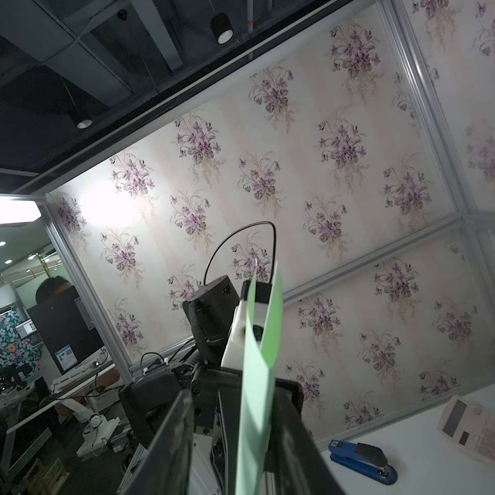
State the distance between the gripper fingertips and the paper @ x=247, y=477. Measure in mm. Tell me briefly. From the end effector fingertips to the paper @ x=247, y=477 it is 19 millimeters.
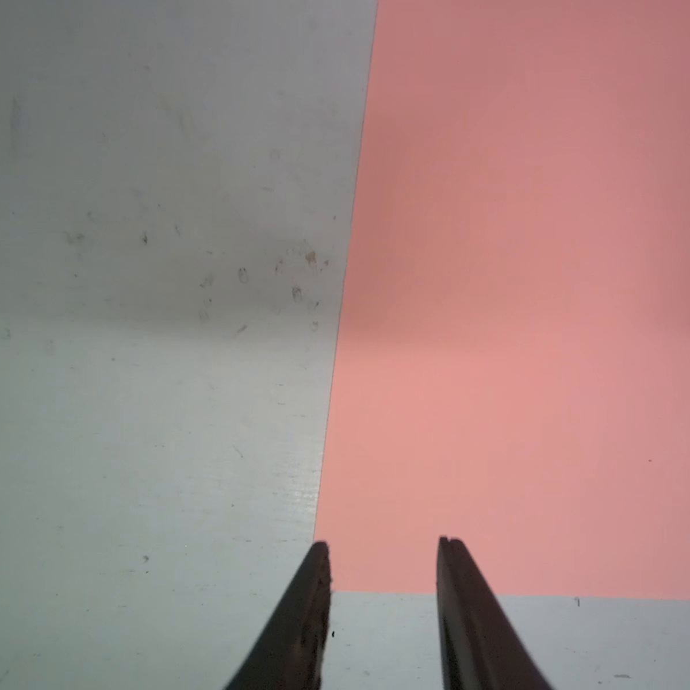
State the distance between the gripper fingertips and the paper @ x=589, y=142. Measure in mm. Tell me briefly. From the end effector fingertips to the paper @ x=589, y=142 it is 171 millimeters.
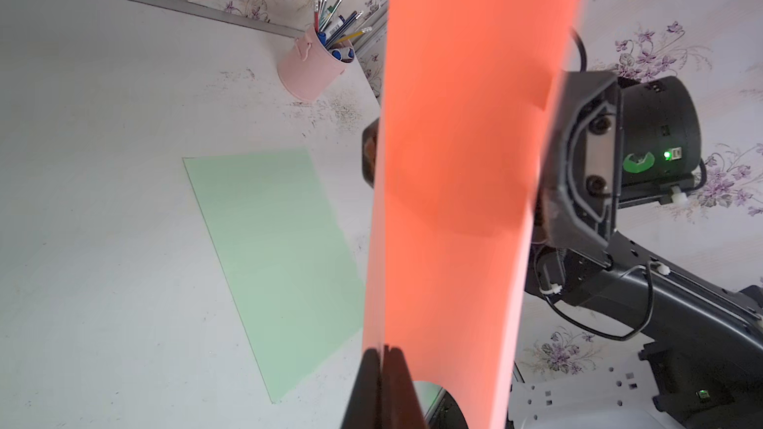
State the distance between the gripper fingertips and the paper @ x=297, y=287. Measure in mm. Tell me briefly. From the end effector fingertips to the paper @ x=297, y=287 it is 401 millimeters.
